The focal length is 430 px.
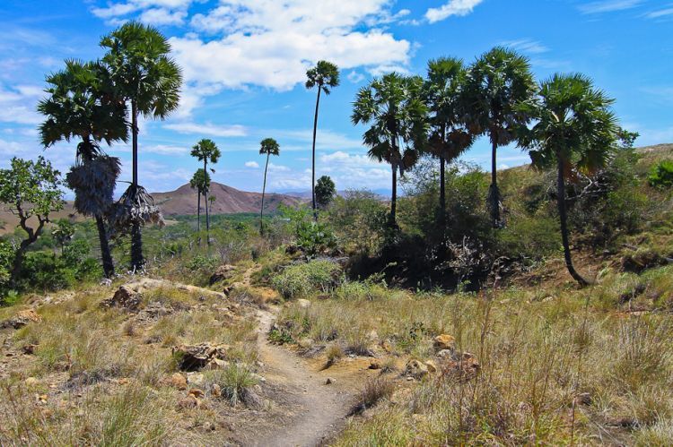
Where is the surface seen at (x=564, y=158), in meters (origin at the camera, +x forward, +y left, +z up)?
(16.19, -8.66, 2.48)

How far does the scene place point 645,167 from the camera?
84.5 feet

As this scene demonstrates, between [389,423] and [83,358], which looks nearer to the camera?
[389,423]

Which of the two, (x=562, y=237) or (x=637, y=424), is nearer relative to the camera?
(x=637, y=424)

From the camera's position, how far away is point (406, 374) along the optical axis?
19.2ft

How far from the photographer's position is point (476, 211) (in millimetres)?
23156

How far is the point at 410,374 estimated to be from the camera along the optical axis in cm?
577

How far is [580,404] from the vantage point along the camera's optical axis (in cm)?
404

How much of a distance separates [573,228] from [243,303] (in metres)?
17.8

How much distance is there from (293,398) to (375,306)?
19.5 ft

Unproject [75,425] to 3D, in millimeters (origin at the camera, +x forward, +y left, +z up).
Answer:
(3426, 2091, -1627)

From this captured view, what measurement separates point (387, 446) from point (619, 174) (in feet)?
77.8

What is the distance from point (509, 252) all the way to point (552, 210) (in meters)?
5.48

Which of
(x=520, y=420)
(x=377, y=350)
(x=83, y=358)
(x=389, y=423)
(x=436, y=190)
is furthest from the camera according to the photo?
(x=436, y=190)

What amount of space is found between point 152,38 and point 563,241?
62.4 ft

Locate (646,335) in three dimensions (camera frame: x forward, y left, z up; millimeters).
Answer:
(4629, -3361, -1216)

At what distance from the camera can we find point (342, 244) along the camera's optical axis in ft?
83.6

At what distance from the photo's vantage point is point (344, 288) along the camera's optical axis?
48.4ft

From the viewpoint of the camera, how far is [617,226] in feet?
67.7

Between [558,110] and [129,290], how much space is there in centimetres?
1588

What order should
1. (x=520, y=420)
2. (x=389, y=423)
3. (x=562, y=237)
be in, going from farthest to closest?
(x=562, y=237)
(x=389, y=423)
(x=520, y=420)

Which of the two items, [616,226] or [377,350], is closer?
[377,350]

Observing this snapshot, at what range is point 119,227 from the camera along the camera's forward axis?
59.1 ft
